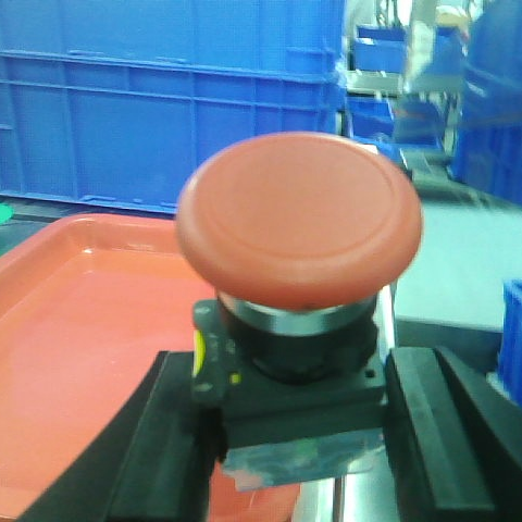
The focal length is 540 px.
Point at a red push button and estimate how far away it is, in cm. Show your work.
Position in the image: (295, 220)
Endpoints: (176, 221), (421, 221)
Apparent span = 421 - 176 = 245 px
True span ~ 4.1 cm
Depth = focal length * true span / apparent span = 540 * 4.1 / 245 = 9.0 cm
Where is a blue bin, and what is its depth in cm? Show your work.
Position in the image: (111, 135)
Endpoints: (140, 209), (148, 67)
Apparent span = sqrt((148 - 140)**2 + (209 - 67)**2) = 142 px
True span ~ 15.5 cm
Depth = focal length * true span / apparent span = 540 * 15.5 / 142 = 58.9 cm
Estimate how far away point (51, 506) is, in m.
0.070
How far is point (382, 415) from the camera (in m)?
0.105
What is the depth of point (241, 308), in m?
0.089
